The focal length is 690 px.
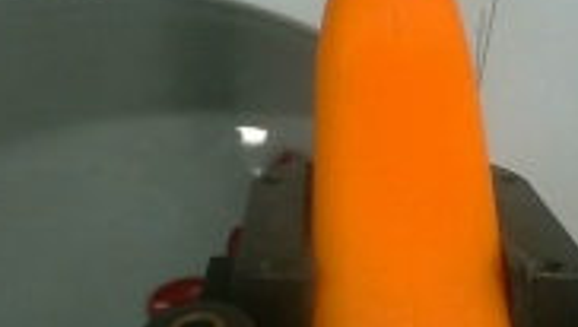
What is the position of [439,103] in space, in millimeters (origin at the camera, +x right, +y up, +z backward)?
(20, 8, -93)

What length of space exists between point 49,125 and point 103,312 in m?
0.056

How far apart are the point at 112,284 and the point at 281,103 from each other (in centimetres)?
6.4

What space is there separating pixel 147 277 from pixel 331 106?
0.087 metres

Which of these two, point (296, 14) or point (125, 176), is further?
point (296, 14)

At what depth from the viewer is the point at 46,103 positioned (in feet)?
0.630

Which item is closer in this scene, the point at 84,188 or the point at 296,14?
the point at 84,188

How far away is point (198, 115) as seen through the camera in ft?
0.615

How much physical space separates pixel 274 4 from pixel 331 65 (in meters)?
0.111

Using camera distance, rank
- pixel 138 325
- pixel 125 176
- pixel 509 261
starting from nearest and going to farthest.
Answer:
pixel 509 261
pixel 138 325
pixel 125 176

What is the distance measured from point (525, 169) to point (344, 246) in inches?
4.19

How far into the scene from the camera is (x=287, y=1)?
20.7 cm

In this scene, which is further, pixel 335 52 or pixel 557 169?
pixel 557 169

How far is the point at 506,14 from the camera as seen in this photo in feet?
0.656

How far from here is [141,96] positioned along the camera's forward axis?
192 mm

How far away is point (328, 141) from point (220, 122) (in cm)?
9.6

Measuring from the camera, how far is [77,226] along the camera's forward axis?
6.80 inches

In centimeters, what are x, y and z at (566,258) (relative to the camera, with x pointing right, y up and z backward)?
(3.2, -1.1, -7.8)

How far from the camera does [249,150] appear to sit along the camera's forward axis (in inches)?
7.15

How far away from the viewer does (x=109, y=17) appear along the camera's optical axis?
17.9cm

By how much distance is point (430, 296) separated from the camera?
78 millimetres

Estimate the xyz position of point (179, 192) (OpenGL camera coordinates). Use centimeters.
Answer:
(-2.7, -0.7, -17.6)

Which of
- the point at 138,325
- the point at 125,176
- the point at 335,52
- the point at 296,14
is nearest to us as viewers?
the point at 335,52
